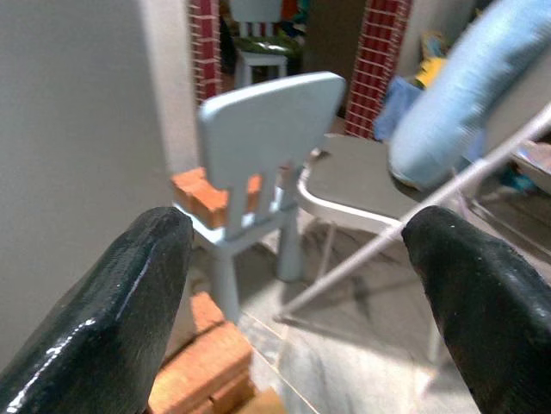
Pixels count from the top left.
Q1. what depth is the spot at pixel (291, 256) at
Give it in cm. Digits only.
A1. 103.2

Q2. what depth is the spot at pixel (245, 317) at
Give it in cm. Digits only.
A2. 96.3

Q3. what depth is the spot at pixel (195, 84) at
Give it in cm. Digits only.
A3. 90.0

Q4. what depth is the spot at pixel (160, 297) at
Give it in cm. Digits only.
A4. 7.7

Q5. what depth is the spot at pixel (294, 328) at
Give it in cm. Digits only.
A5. 94.8

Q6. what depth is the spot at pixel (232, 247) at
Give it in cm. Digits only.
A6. 82.4

